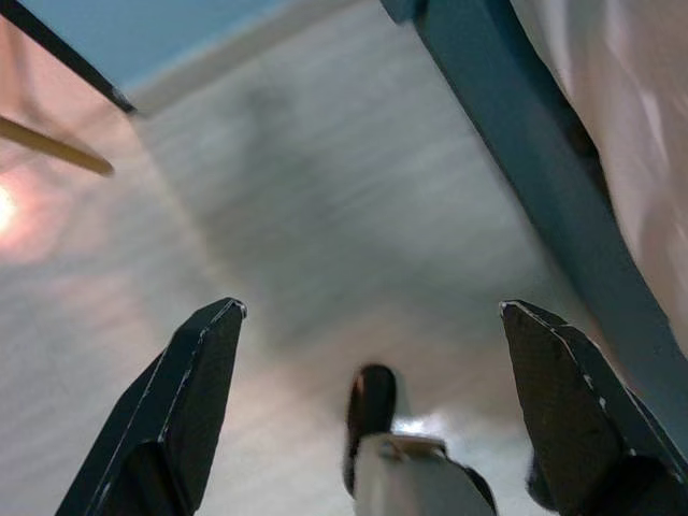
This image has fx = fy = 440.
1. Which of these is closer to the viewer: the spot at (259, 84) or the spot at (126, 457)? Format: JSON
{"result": "spot at (126, 457)"}
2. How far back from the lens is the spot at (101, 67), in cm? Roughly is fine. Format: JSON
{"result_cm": 56}
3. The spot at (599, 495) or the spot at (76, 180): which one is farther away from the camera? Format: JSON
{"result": "spot at (76, 180)"}
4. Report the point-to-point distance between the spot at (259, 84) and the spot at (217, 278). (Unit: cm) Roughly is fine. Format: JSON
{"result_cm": 31}
